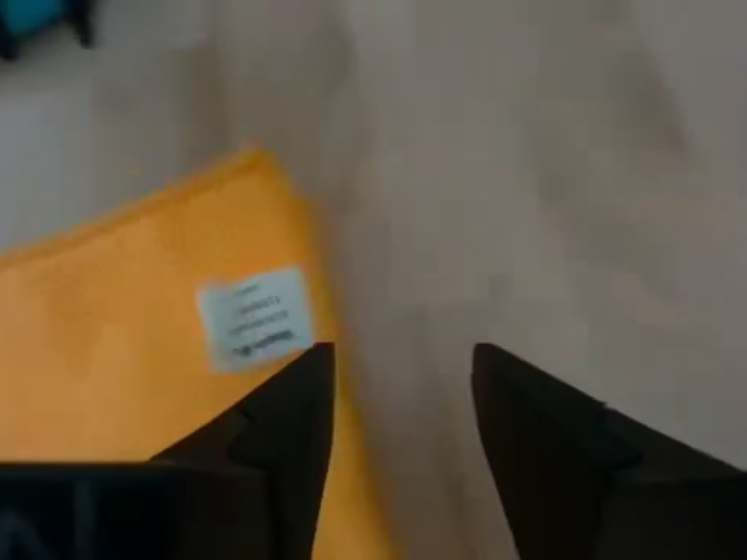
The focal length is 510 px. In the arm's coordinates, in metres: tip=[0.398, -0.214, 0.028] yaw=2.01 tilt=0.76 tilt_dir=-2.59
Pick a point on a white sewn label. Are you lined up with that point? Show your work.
White sewn label: pixel (252, 318)
Going straight down, the gripper lands at: (416, 390)
Offset right in the image: about -0.043 m
Offset up in the image: about 0.020 m
Image right, in the arm's axes = (cos(yaw), sin(yaw)) = (cos(2.01), sin(2.01)) = (-0.425, 0.905)
Image up, in the arm's axes = (-sin(yaw), cos(yaw)) = (-0.905, -0.425)
Move = offset right * image right + offset up * image up = -0.043 * (-0.425, 0.905) + 0.020 * (-0.905, -0.425) = (0.000, -0.047) m
Goal = tip + move = (0.398, -0.214) + (0.000, -0.047) = (0.398, -0.261) m
Distance to move = sqrt(0.000^2 + (-0.047)^2) = 0.047 m
Lined up (within 0.02 m)? 0.047 >= 0.02, so no
